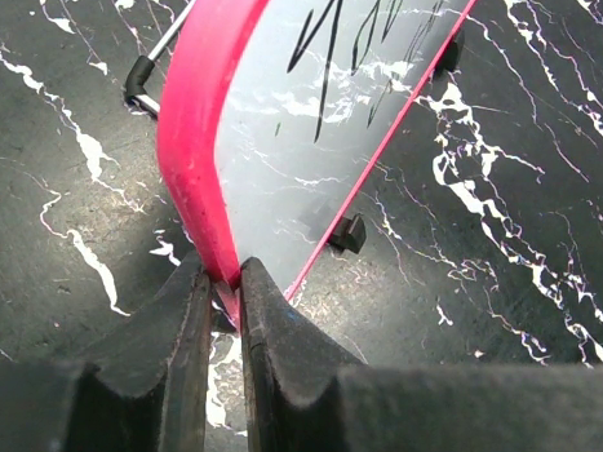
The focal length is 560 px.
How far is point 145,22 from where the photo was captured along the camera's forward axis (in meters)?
0.328

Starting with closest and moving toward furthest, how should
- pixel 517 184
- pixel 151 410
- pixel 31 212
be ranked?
pixel 151 410 < pixel 31 212 < pixel 517 184

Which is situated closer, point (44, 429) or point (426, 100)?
point (44, 429)

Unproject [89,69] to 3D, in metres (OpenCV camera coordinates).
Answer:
(-0.125, -0.093, 0.313)

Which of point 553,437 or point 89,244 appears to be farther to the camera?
point 89,244

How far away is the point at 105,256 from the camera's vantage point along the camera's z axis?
305mm

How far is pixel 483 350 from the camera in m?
0.386

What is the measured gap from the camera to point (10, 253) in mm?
287

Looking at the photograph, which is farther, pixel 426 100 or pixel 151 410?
pixel 426 100

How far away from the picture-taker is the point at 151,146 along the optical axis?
0.321m

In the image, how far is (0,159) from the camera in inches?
11.40

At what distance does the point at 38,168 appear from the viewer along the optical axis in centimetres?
29.6

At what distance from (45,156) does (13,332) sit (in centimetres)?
9.8

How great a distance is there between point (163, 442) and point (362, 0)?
82 millimetres

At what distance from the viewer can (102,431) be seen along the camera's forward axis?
0.043 meters

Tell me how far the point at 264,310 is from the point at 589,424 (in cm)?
7.4

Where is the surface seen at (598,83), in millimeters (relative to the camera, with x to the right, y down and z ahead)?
(225, -110, 450)

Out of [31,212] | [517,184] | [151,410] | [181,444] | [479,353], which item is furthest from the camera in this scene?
[517,184]

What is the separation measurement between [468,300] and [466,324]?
0.016 m

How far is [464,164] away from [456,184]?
0.016 m

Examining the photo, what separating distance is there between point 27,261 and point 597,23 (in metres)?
0.452

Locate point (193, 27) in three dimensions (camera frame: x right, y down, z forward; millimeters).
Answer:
(-11, -20, 56)

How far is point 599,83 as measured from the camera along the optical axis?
45.0cm
